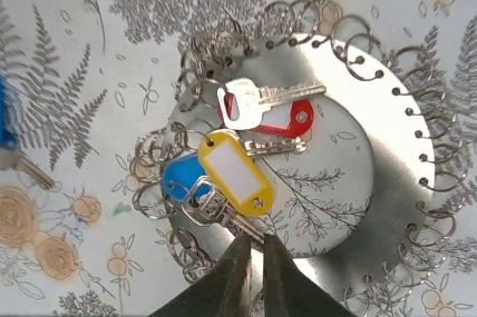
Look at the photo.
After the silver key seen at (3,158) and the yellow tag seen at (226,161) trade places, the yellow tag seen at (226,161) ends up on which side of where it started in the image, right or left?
left
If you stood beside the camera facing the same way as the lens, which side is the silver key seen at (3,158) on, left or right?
left
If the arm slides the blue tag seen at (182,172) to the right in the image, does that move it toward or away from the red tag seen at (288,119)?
toward
